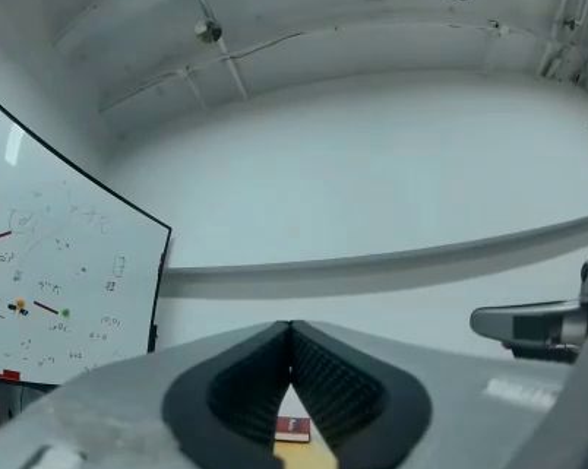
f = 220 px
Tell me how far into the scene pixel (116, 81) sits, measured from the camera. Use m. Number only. 1.57
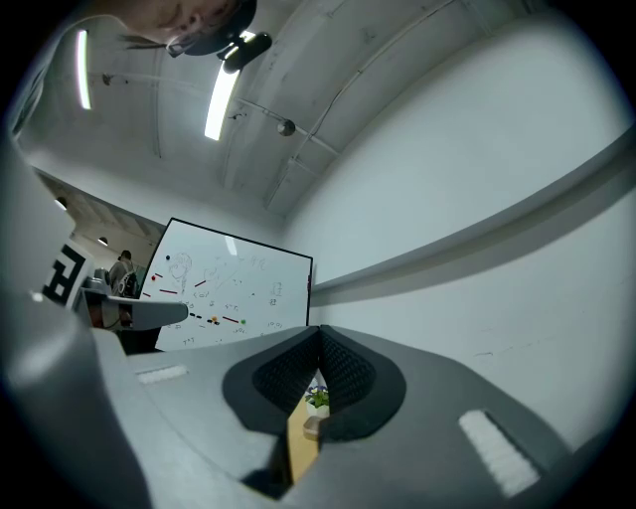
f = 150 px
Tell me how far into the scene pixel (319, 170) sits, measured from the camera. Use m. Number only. 1.91
